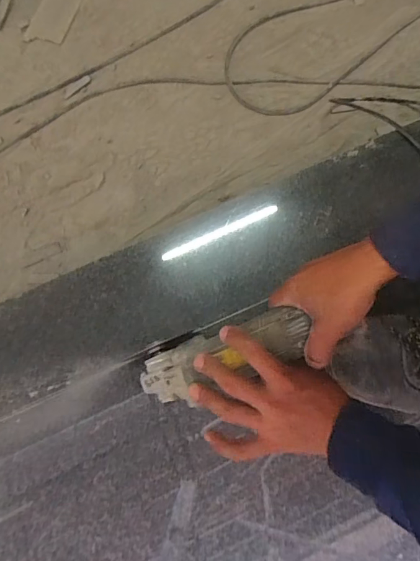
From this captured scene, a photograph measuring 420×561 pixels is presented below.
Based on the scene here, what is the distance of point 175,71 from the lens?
0.778m

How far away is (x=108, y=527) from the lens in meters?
0.559

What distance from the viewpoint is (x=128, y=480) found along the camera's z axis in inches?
22.10

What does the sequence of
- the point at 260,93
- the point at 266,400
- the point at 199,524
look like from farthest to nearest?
1. the point at 260,93
2. the point at 199,524
3. the point at 266,400

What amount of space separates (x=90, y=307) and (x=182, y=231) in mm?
163

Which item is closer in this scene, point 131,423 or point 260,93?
point 131,423

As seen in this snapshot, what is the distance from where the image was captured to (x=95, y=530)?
1.835 ft

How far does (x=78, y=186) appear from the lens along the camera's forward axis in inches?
30.74

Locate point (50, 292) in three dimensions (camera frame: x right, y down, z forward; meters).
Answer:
(-0.219, 0.009, 0.579)

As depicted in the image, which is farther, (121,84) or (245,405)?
(121,84)

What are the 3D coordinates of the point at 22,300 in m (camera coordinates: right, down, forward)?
(-0.257, 0.019, 0.578)

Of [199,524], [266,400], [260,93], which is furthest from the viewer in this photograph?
[260,93]

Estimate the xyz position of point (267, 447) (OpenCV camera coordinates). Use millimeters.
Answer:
(59, 161, 443)

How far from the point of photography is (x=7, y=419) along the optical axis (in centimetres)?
57.1

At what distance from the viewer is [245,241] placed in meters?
0.566

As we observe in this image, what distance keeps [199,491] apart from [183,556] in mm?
69

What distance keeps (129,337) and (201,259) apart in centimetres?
14.1

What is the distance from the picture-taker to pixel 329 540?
1.800ft

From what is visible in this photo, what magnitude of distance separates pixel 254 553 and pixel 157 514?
4.85 inches

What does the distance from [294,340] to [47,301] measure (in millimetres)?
344

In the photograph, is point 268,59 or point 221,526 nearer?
point 221,526

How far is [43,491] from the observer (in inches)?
22.27

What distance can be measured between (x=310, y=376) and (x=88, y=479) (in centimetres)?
31.5
